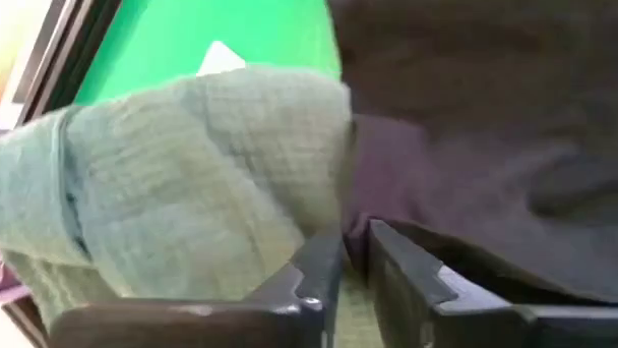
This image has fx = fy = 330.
[request] Looking at this photo, what's the depth of the point at <66, 37>?
(A) 4 inches
(B) 10 inches
(C) 6 inches
[reply] (B)
[request] how far away is the point at <55, 83> from the camera in this shot
(A) 5 inches
(B) 2 inches
(C) 10 inches
(D) 1 inch
[reply] (C)
[request] checking depth order, the point at <15, 25> or the point at <172, 36> nearer the camera?
(A) the point at <172, 36>
(B) the point at <15, 25>
[reply] (A)
[request] what depth is the point at <98, 76> at
(A) 5 inches
(B) 10 inches
[reply] (B)
[request] Say how far the point at <55, 83> is from the point at <409, 299>.
(A) 54 inches
(B) 26 inches
(C) 12 inches
[reply] (C)
[request] Straight-line distance, the point at <98, 76> to the point at <437, 286>?
(A) 12 inches
(B) 5 inches
(C) 18 inches
(D) 8 inches
[reply] (A)
